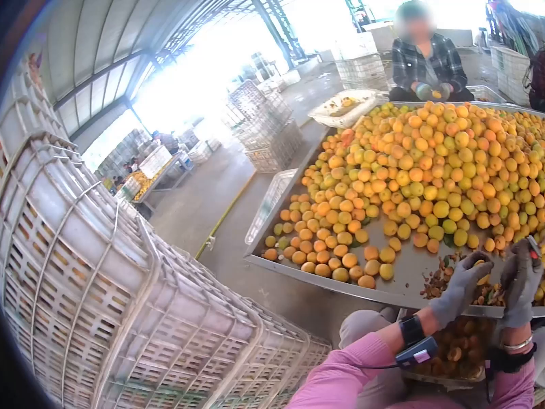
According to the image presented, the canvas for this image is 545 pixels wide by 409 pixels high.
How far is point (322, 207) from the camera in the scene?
0.672 metres

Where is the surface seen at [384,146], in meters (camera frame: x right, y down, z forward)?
(0.365, -0.195, 0.604)

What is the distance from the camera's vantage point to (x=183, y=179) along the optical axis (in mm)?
3418

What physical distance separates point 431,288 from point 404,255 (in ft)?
0.433

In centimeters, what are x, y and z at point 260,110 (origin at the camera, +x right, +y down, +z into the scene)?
(-11.7, -78.6, 164.0)

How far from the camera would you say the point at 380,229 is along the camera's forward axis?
55.5 cm

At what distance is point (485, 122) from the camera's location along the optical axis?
0.332 m

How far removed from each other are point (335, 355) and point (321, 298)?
664 millimetres

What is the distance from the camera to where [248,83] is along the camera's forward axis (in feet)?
5.219

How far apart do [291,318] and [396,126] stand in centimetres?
94.2

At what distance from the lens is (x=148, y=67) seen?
334.36 inches

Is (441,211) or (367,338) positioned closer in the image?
(367,338)

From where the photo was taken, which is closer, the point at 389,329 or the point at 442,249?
the point at 389,329

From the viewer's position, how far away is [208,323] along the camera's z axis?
315 millimetres

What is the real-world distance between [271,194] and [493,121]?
1147 mm

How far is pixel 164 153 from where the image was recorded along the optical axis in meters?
2.976

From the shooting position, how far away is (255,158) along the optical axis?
188.2 cm

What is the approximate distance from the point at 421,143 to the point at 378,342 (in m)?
0.541

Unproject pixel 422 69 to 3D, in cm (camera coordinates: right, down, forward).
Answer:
(85.3, -82.5, 81.1)

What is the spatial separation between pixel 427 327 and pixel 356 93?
49.55 inches
